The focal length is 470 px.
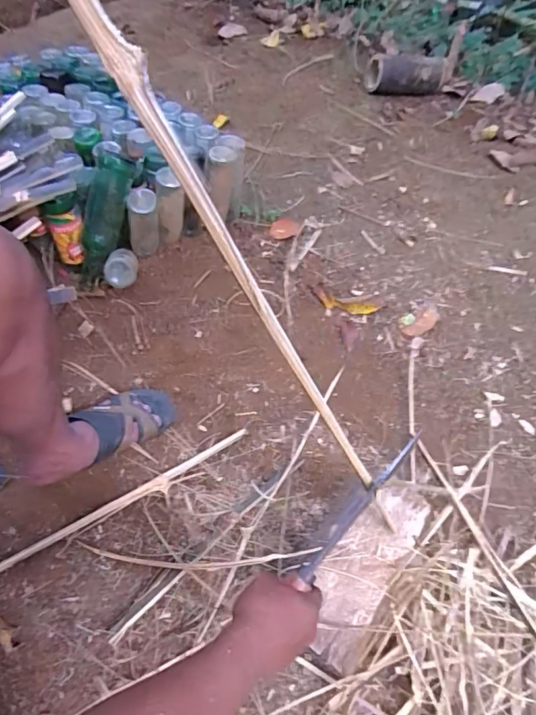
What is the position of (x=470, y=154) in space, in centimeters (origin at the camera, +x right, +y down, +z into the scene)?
(60.7, -61.2, 154.5)

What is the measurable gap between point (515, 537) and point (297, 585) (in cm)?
47.8

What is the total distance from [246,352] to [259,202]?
0.48 m

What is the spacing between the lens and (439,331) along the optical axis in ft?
3.45

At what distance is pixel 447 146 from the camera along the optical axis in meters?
1.54

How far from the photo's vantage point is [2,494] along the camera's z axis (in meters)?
0.74

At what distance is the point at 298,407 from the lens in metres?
0.90

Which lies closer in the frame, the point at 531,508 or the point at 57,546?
the point at 57,546

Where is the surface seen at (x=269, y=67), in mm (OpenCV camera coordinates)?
(-6, -984, 1690)

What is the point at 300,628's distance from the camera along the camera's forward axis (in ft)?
1.54

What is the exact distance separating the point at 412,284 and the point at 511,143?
2.706 feet

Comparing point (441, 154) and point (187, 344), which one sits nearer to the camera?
point (187, 344)

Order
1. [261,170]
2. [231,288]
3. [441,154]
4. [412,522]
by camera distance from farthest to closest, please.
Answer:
[441,154] > [261,170] > [231,288] > [412,522]

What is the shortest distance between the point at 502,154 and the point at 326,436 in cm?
117.6

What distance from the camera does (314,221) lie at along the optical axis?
1.23 metres

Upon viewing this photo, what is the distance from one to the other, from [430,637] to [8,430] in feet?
2.10

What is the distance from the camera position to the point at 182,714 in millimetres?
332

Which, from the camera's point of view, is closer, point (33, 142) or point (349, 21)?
point (33, 142)

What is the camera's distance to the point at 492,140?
163.0 centimetres

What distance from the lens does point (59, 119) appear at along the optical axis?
3.409 feet

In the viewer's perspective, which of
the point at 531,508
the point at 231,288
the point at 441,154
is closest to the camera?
the point at 531,508

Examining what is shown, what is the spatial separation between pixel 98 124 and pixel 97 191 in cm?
26.2

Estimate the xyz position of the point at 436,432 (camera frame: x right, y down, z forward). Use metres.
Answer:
(0.316, 0.147, 0.910)
